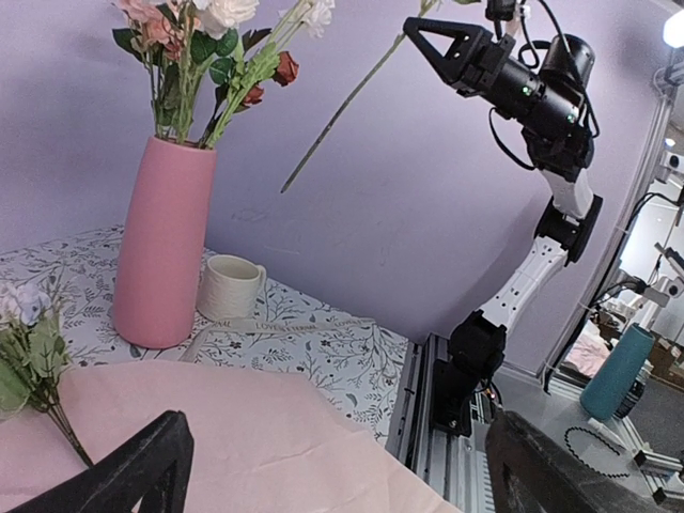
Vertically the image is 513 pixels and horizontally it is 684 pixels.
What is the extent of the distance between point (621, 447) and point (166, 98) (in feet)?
3.196

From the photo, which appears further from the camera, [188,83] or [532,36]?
[532,36]

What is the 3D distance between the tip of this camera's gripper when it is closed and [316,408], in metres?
0.385

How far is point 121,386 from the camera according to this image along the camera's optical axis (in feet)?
1.169

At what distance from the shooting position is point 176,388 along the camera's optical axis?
1.288 ft

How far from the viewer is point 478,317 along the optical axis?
0.527 meters

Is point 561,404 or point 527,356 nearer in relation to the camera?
point 561,404

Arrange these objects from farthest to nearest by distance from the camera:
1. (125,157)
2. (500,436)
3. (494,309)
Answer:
1. (125,157)
2. (494,309)
3. (500,436)

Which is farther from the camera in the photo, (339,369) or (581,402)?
(581,402)

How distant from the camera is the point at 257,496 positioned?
297 mm

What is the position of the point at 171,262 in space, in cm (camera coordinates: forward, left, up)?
(40.6, 20.0, -1.3)

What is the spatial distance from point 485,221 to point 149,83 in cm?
77.0

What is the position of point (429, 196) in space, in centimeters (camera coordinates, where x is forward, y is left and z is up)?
(71.7, -18.3, 11.3)

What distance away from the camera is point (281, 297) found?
0.720 meters

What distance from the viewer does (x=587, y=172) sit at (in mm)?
612

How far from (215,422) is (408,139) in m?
0.605

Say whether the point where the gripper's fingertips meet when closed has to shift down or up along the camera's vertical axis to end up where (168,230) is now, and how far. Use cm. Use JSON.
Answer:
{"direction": "up", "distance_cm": 7.7}

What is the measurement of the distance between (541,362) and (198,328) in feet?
2.375

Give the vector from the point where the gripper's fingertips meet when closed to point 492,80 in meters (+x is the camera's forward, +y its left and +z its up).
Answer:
(0.198, -0.142, 0.210)

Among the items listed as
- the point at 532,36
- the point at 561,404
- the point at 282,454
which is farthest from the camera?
the point at 561,404

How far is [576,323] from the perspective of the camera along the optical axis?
0.671 m

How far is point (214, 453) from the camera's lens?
0.329 m

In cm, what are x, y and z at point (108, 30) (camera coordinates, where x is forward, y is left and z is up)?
(49.6, 42.6, 41.0)

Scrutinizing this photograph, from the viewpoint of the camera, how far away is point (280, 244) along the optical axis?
833mm

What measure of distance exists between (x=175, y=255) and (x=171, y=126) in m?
0.152

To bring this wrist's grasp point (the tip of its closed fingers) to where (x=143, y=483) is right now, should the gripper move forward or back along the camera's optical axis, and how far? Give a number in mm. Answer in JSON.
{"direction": "back", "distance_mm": 28}

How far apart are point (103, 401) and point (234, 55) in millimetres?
405
